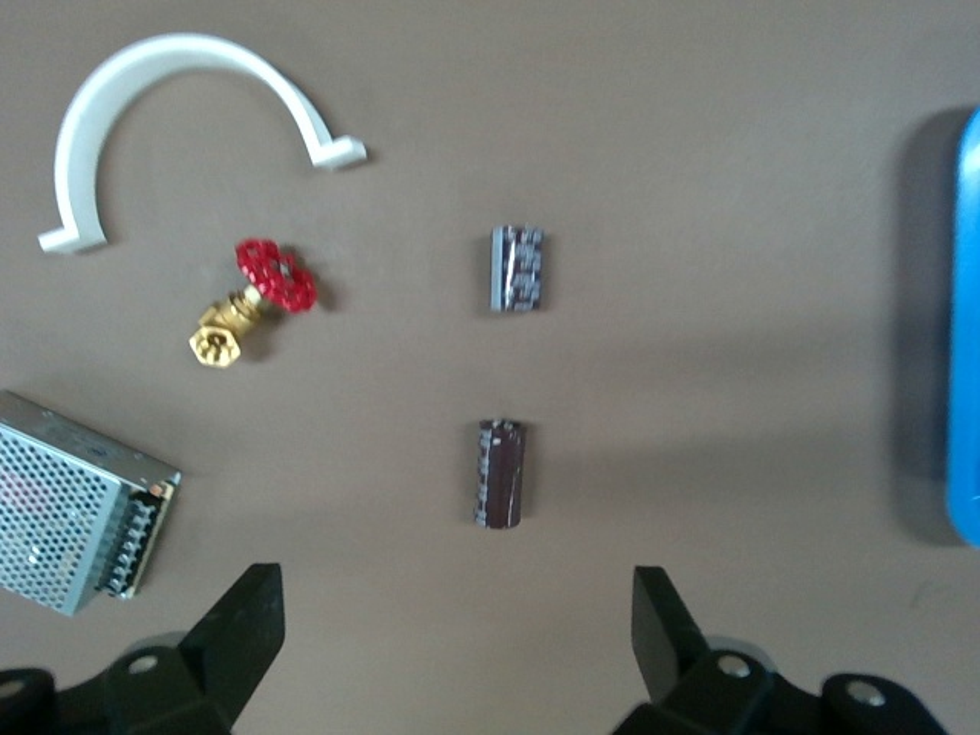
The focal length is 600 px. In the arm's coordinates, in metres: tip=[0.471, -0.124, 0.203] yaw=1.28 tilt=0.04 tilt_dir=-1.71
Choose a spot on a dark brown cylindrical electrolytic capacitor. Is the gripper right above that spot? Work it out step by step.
Dark brown cylindrical electrolytic capacitor: at (501, 437)
Where the gripper would land: (489, 450)
Offset right in the image ≈ 0.007 m
Offset up in the image ≈ 0.007 m
Image right, in the arm's axes = (cos(yaw), sin(yaw)) = (cos(1.28), sin(1.28)) = (0.287, 0.958)
Image up, in the arm's axes = (-sin(yaw), cos(yaw)) = (-0.958, 0.287)
Move = offset right × image right + offset up × image up = 0.007 × (0.287, 0.958) + 0.007 × (-0.958, 0.287) = (-0.005, 0.009) m
Target = tip + move = (0.471, -0.124) + (-0.005, 0.009) = (0.466, -0.115) m
Distance to move = √((-0.005)² + 0.009²) = 0.010 m
Lined up (within 0.02 m)? 0.010 < 0.02, so yes
